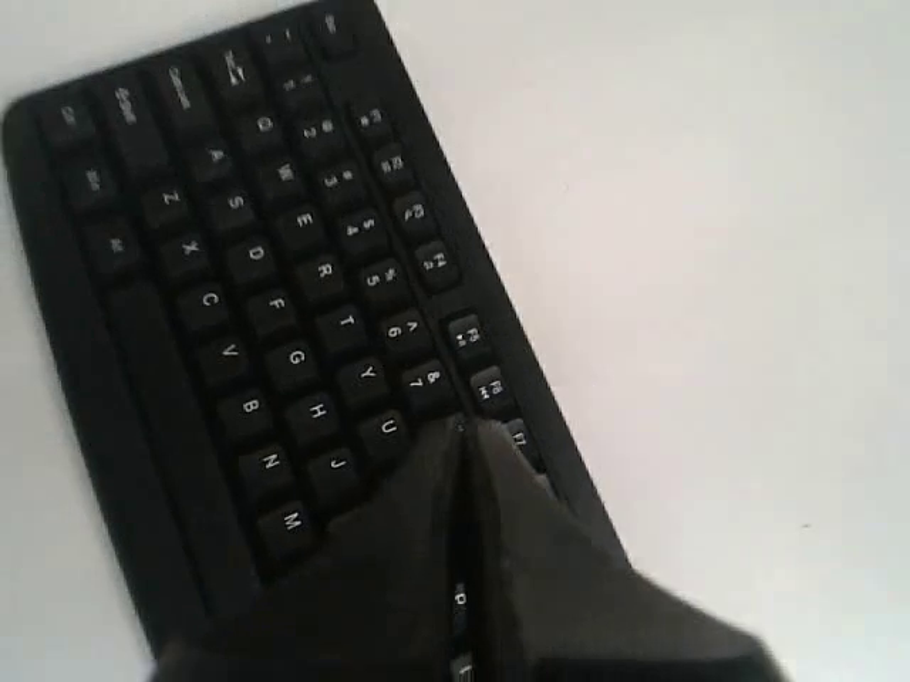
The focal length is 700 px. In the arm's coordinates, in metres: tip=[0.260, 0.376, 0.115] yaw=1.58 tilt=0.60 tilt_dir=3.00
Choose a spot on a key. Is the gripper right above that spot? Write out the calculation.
Key: at (310, 418)
Spot straight below the gripper: (412, 494)
Offset right in the picture: about -0.035 m
Offset up in the picture: about 0.022 m
Picture right, in the arm's axes = (cos(yaw), sin(yaw)) = (cos(1.58), sin(1.58)) = (-0.009, 1.000)
Picture up, in the arm's axes = (-sin(yaw), cos(yaw)) = (-1.000, -0.009)
Move = offset right * picture right + offset up * picture up = -0.035 * (-0.009, 1.000) + 0.022 * (-1.000, -0.009) = (-0.022, -0.035) m
Goal = tip + move = (0.260, 0.376) + (-0.022, -0.035) = (0.238, 0.341) m
Length of the move = sqrt((-0.022)^2 + (-0.035)^2) = 0.041 m
Lined up (within 0.02 m)? 0.041 >= 0.02, so no
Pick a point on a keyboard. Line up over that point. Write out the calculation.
Keyboard: at (270, 290)
Spot straight below the gripper: (412, 494)
Offset right in the picture: about -0.050 m
Offset up in the picture: about 0.064 m
Picture right, in the arm's axes = (cos(yaw), sin(yaw)) = (cos(1.58), sin(1.58)) = (-0.009, 1.000)
Picture up, in the arm's axes = (-sin(yaw), cos(yaw)) = (-1.000, -0.009)
Move = offset right * picture right + offset up * picture up = -0.050 * (-0.009, 1.000) + 0.064 * (-1.000, -0.009) = (-0.064, -0.051) m
Goal = tip + move = (0.260, 0.376) + (-0.064, -0.051) = (0.196, 0.325) m
Length of the move = sqrt((-0.064)^2 + (-0.051)^2) = 0.082 m
Lined up already (within 0.02 m)? 0.082 >= 0.02, so no
